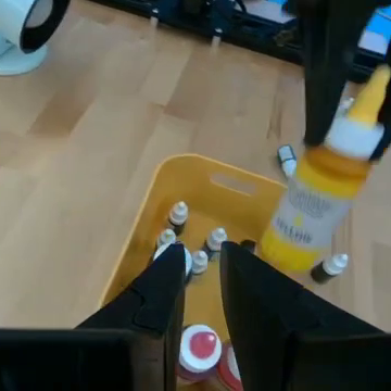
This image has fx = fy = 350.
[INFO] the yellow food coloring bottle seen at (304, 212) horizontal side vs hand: right
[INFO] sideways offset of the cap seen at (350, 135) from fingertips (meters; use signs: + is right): 0.085
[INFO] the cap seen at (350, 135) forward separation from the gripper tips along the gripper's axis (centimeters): 8.1
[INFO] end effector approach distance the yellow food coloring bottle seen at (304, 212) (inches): 3.7
